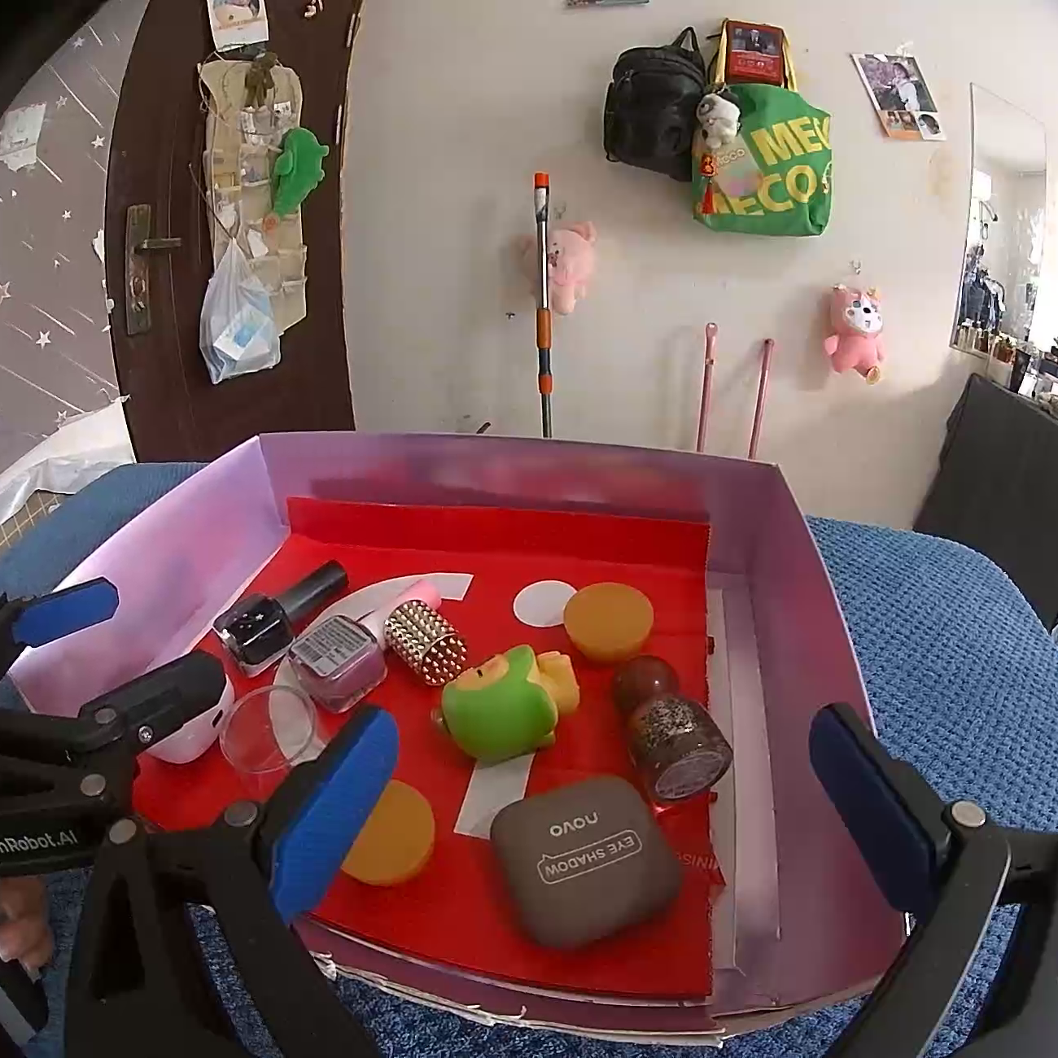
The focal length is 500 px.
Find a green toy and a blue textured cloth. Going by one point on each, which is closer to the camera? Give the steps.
Green toy: pixel (503, 706), depth ≈ 14.9 cm
Blue textured cloth: pixel (973, 696), depth ≈ 19.2 cm
Comparison: 14.9 < 19.2
Closer: green toy
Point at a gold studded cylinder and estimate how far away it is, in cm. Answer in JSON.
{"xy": [421, 637], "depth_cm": 18.8}
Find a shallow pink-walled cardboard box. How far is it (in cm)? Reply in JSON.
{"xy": [806, 931], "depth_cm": 9.9}
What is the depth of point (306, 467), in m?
0.259
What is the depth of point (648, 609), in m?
0.208
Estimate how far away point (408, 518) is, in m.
0.259
